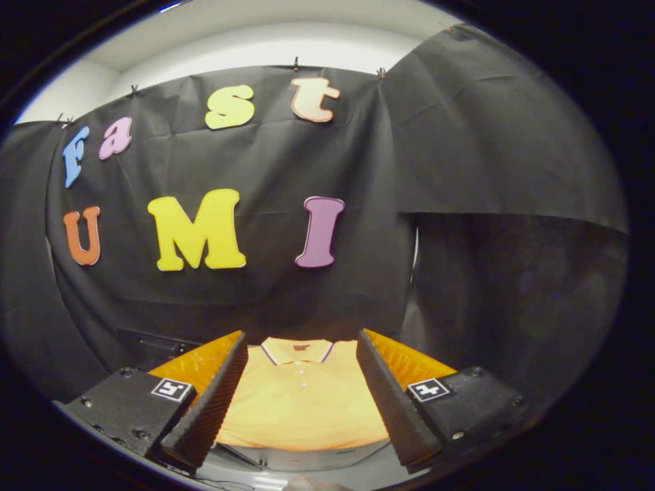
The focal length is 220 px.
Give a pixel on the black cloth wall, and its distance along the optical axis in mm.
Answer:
(272,286), 783 mm

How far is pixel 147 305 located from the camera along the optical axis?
0.666m

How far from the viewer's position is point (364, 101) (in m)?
0.720

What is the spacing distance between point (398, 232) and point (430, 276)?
8.09 inches

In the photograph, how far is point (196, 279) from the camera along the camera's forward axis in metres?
0.708

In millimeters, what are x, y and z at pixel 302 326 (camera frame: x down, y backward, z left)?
(380, -833, 95)

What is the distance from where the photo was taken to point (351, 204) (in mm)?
785

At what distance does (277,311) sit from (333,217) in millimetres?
459

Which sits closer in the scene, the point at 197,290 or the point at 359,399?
the point at 359,399

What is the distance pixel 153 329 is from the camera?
26.88 inches

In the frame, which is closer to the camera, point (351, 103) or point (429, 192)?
point (429, 192)

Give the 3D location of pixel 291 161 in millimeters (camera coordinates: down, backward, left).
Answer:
(-339, -716, 120)

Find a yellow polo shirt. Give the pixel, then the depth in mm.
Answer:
(300, 399), 285 mm

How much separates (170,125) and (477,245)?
1.151 m

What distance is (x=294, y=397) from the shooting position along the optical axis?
0.291 metres

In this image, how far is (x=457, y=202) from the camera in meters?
0.489

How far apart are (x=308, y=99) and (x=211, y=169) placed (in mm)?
497

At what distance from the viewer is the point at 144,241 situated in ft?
2.067

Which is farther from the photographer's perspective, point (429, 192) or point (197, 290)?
point (197, 290)
